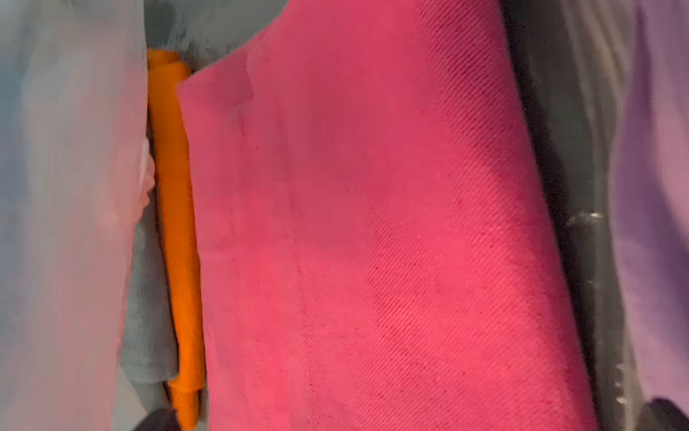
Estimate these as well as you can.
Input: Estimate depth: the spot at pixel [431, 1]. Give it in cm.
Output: 15.8 cm
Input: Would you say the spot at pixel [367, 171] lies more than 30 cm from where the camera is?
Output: No
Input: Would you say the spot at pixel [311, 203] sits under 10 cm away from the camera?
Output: No
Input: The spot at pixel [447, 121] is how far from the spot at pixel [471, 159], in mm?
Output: 14 mm
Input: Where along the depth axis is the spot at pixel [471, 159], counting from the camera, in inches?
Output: 6.1 in
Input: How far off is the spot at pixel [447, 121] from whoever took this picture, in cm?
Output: 16.0 cm
